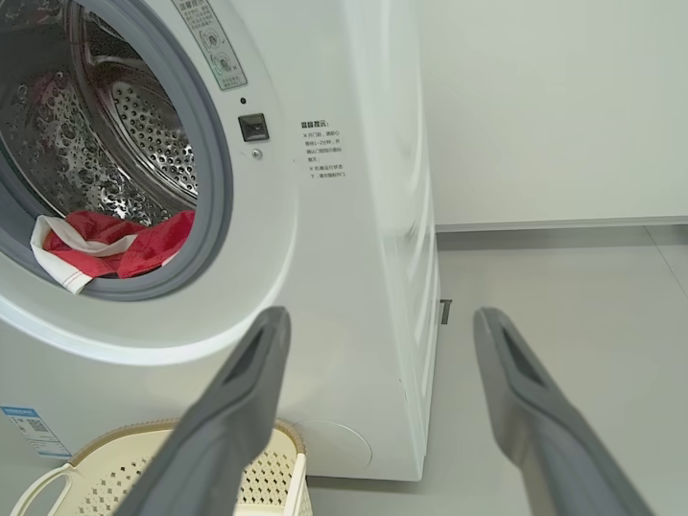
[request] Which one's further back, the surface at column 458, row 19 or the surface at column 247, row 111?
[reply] surface at column 458, row 19
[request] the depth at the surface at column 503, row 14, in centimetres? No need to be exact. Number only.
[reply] 73
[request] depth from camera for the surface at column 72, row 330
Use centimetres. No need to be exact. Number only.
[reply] 49
